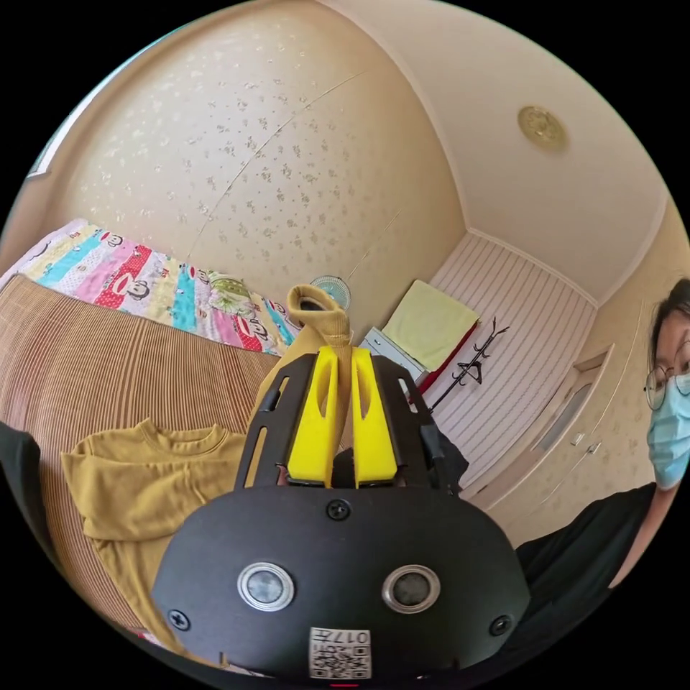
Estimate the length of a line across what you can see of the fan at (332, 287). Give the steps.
Actual span ~ 45.5 cm
Endpoints: (320, 277), (350, 301)
Apparent span = sqrt((350 - 320)**2 + (301 - 277)**2) = 38 px
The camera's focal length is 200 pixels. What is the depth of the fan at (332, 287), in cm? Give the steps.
Distance = focal length * actual span / apparent span = 200 * 45.5 / 38 = 239.5 cm
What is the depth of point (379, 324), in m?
3.810
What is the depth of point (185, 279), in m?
1.317
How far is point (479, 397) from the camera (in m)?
2.946
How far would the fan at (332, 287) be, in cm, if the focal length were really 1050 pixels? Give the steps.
Distance = focal length * actual span / apparent span = 1050 * 45.5 / 38 = 1257.2 cm
